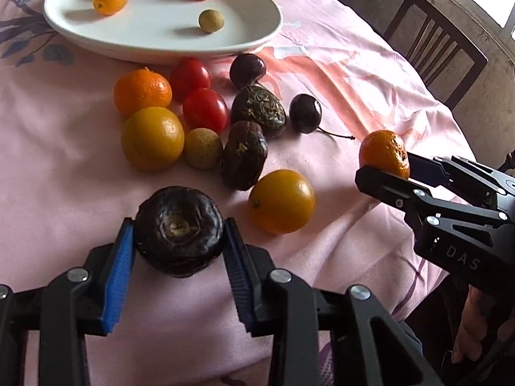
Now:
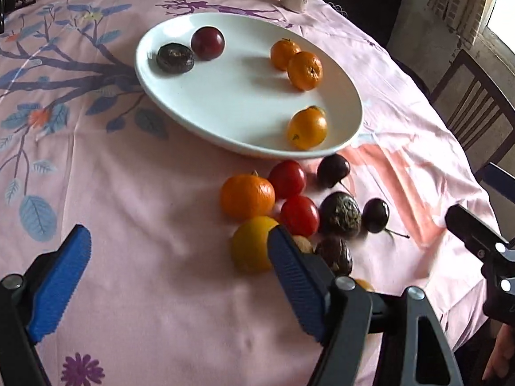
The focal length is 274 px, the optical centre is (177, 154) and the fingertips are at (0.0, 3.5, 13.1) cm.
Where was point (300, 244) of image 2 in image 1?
[203, 137]
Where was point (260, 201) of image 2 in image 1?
[149, 91]
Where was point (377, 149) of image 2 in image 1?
[307, 60]
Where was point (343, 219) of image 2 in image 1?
[259, 110]
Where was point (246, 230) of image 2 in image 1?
[135, 123]
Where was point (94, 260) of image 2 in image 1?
out of view
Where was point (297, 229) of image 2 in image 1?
[201, 122]
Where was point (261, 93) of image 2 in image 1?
[168, 12]
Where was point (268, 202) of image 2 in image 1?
[161, 94]
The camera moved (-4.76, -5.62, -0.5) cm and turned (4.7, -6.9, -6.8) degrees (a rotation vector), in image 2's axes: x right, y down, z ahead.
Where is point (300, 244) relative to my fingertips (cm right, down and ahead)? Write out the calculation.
Same point in image 1: (203, 137)
Lens distortion: too large to triangulate
Depth ≈ 16.1 cm
Right of the camera ≈ 8.1 cm
Down from the camera ≈ 6.0 cm
Offset = (right, down, depth) − fingertips = (8.1, 6.0, 16.1) − (0.0, 3.5, 13.1) = (8.1, 2.5, 3.0) cm
Between the fingers? no
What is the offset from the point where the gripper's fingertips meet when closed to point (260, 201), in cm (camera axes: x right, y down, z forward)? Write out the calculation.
Same point in image 1: (149, 91)
Lens distortion: small
Corrected for the turn = (149, 91) rotated by (-4.7, 6.9, 6.8) degrees = (188, 114)
Parallax in y = 114 − 201 = -87 px
Pixels from centre = 114 − 154 = -40 px
Depth = (focal length × move down − pixels from centre × move ahead) ÷ parallax = (274 × (-5.62) − (-40) × (-0.5)) ÷ (-87) = (-1539.88 − 20) ÷ (-87) = -1559.88 ÷ (-87) = 17.9 cm
Right of the camera ≈ 5.6 cm
Down from the camera ≈ 3.2 cm
Offset = (right, down, depth) − fingertips = (5.6, 3.2, 17.9) − (0.0, 3.5, 13.1) = (5.6, -0.3, 4.8) cm
Between the fingers? no
